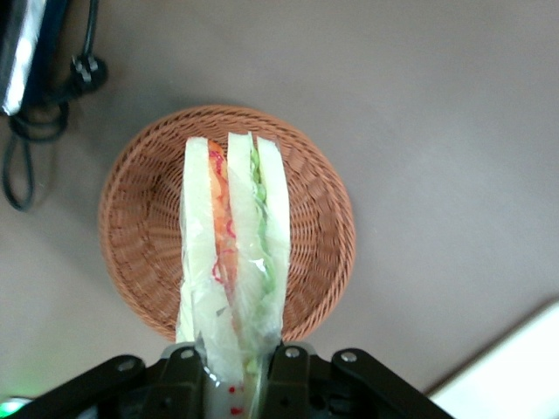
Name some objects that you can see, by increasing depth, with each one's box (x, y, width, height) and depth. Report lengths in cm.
- black power cable: [2, 0, 105, 211], 38.3 cm
- brown wicker basket: [100, 106, 255, 234], 42.5 cm

